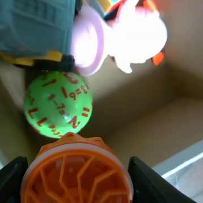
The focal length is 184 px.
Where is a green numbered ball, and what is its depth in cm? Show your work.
Pixel: (58, 104)
Endpoints: (23, 104), (92, 104)
Size in the image = 92 - 23 = 69 px
Actual size: about 5.9 cm
Distance = focal length * actual size / size in the image = 184 * 5.9 / 69 = 15.7 cm
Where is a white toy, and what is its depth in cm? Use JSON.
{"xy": [135, 34], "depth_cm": 16.4}
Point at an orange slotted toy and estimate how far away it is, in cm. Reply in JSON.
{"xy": [71, 158], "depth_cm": 8.0}
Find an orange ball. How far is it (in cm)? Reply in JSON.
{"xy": [73, 180], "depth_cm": 8.0}
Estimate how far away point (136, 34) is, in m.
0.164
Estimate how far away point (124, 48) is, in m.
0.173
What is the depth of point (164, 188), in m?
0.063
